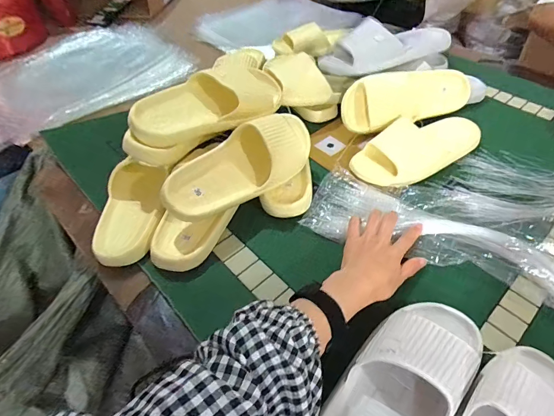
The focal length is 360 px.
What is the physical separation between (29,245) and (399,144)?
0.731 metres

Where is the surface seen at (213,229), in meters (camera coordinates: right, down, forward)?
(-0.089, 0.030, 0.523)

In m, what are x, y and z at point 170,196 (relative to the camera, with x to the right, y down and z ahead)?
(-0.137, -0.015, 0.482)

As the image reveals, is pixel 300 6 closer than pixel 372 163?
No

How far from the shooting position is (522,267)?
431mm

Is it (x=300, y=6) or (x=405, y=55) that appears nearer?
(x=405, y=55)

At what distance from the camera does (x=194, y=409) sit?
24.2 cm

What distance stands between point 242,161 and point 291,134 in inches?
3.44

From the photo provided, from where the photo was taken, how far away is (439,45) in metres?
0.707

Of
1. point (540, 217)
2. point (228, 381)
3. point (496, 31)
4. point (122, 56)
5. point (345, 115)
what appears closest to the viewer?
point (228, 381)

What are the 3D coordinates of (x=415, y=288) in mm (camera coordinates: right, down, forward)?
(181, 105, 455)

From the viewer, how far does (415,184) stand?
0.566 metres

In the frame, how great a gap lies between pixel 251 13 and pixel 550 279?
1.056m

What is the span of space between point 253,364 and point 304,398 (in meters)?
0.051

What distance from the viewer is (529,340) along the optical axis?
1.291 feet

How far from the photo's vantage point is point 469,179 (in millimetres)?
578

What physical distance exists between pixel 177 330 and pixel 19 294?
0.480 m

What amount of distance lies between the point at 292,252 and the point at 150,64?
0.644 m

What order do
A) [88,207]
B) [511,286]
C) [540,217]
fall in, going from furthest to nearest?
[88,207]
[540,217]
[511,286]

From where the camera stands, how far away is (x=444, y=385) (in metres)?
0.313

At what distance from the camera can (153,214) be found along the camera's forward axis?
0.541 meters

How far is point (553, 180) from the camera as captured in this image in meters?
0.552

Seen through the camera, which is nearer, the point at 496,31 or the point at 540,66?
the point at 540,66
